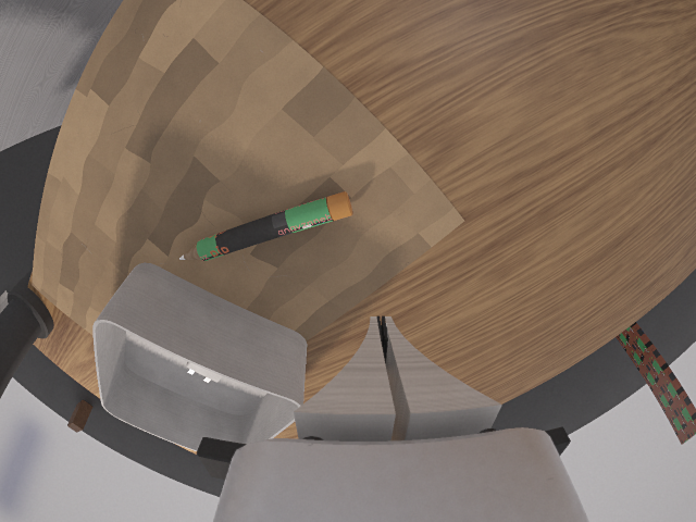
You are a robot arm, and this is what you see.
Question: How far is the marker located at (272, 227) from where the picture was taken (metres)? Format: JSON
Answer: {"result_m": 0.210}

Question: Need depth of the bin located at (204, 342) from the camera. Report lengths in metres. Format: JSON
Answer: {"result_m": 0.222}

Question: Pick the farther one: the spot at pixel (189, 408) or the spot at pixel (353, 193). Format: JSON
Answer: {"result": "spot at pixel (189, 408)"}

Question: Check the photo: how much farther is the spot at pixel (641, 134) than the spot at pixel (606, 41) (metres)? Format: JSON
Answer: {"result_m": 0.042}

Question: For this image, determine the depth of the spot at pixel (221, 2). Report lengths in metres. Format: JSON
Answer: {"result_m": 0.134}

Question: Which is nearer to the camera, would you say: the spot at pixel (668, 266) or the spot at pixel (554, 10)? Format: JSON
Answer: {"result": "spot at pixel (554, 10)"}

